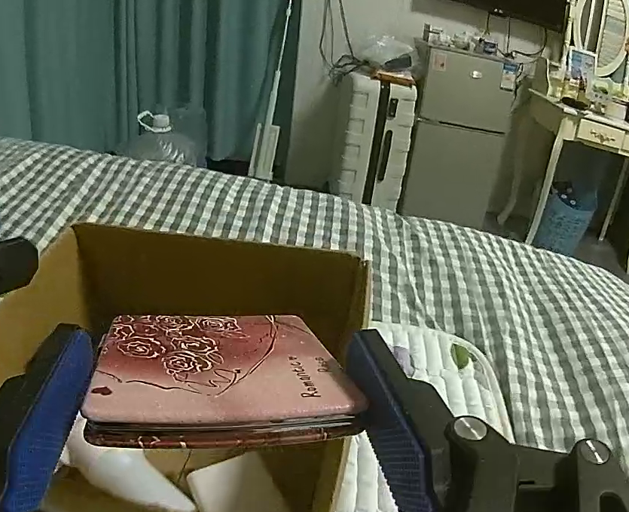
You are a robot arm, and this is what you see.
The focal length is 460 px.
The spot at pixel (111, 160) has a depth from the camera of 0.57 m.
Relative to the camera, the spot at pixel (521, 149) sits at a depth of 2.05 m.
Along the camera's viewing axis, the spot at pixel (535, 335) is 0.42 m out.
